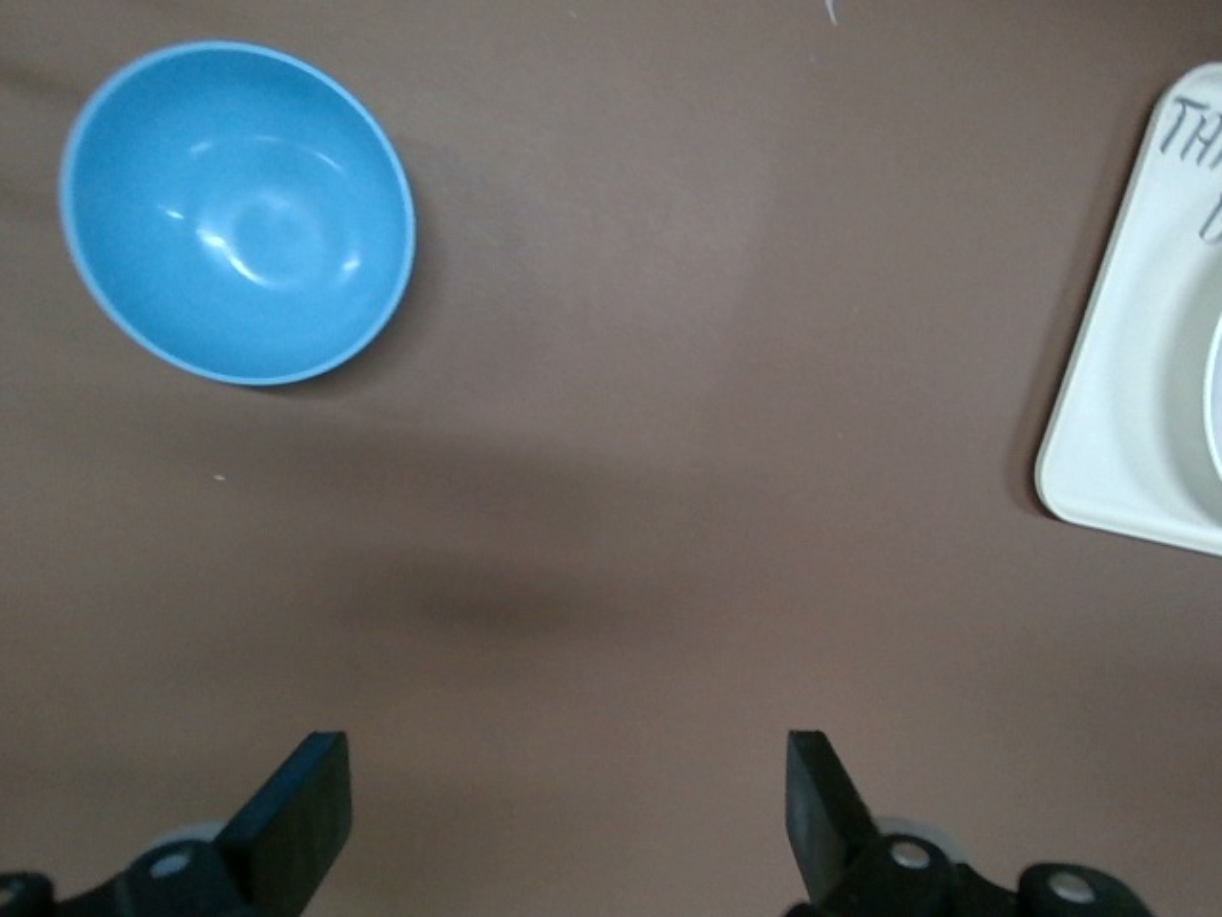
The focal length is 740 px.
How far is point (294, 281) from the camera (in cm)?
34.6
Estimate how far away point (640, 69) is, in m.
0.362
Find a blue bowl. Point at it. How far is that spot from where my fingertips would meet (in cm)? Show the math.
Where the fingertips would meet: at (570, 746), depth ≈ 16.4 cm
Blue bowl: at (241, 209), depth ≈ 33.4 cm
Ahead = object depth − fingertip depth = 33.4 − 16.4 = 17.0 cm
Right of the fingertips ≈ -16.1 cm
Down from the fingertips ≈ -18.0 cm
Straight-line distance = √(ahead² + right² + down²) = √(17.0² + (-16.1)² + (-18.0)²) = 29.5 cm
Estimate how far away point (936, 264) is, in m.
0.408
